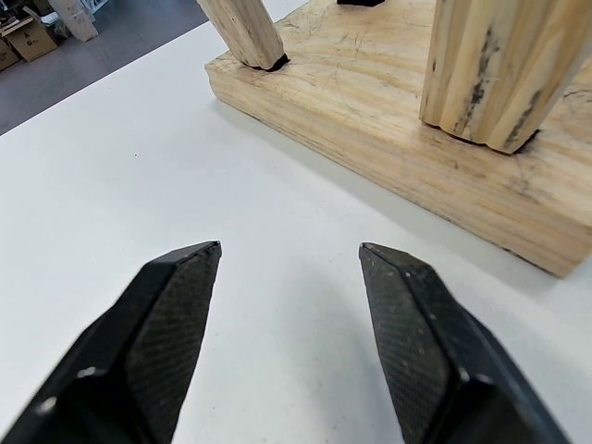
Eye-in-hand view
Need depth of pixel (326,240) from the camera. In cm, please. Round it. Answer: 14 cm
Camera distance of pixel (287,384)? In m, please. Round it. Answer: 0.10 m
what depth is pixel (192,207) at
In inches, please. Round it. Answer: 7 in
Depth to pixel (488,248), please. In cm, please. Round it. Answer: 12 cm
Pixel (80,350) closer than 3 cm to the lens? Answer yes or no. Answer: No
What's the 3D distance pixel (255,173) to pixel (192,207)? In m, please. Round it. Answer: 0.04 m
